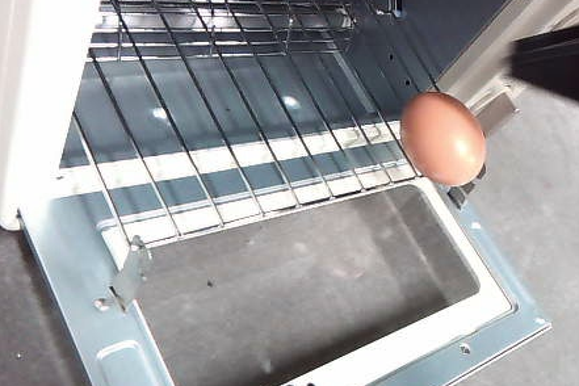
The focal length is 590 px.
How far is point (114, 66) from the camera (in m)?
0.376
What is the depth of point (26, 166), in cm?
24.3
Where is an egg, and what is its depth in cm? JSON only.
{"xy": [441, 134], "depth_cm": 31.8}
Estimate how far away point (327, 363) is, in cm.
35.6
